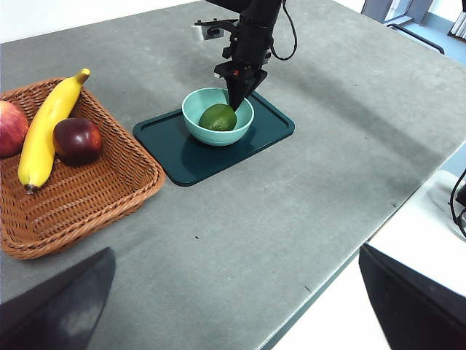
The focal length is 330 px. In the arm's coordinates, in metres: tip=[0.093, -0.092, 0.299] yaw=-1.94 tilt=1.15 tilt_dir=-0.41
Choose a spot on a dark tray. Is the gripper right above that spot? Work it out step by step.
Dark tray: pixel (188, 160)
Going straight down, the gripper lands: below the image
Error right in the image ≈ -0.058 m
Error up in the image ≈ 0.331 m
Image right, in the arm's axes = (cos(yaw), sin(yaw)) = (cos(-1.94), sin(-1.94)) = (-0.361, -0.933)
Image up, in the arm's axes = (-sin(yaw), cos(yaw)) = (0.933, -0.361)
Move = error right · image right + error up · image up = -0.058 · (-0.361, -0.933) + 0.331 · (0.933, -0.361) = (0.330, -0.065) m
New position = tip + move = (0.093, -0.092) + (0.330, -0.065) = (0.423, -0.157) m
Length of the move = √(0.330² + (-0.065)²) = 0.336 m
Lined up (within 0.02 m)? 0.336 ≥ 0.02, so no
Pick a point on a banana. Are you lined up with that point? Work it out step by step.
Banana: pixel (36, 160)
Going straight down, the gripper lands: below the image
Error right in the image ≈ -0.251 m
Error up in the image ≈ 0.263 m
Image right, in the arm's axes = (cos(yaw), sin(yaw)) = (cos(-1.94), sin(-1.94)) = (-0.361, -0.933)
Image up, in the arm's axes = (-sin(yaw), cos(yaw)) = (0.933, -0.361)
Move = error right · image right + error up · image up = -0.251 · (-0.361, -0.933) + 0.263 · (0.933, -0.361) = (0.336, 0.139) m
New position = tip + move = (0.093, -0.092) + (0.336, 0.139) = (0.429, 0.047) m
Length of the move = √(0.336² + 0.139²) = 0.364 m
Lined up (within 0.02 m)? 0.364 ≥ 0.02, so no
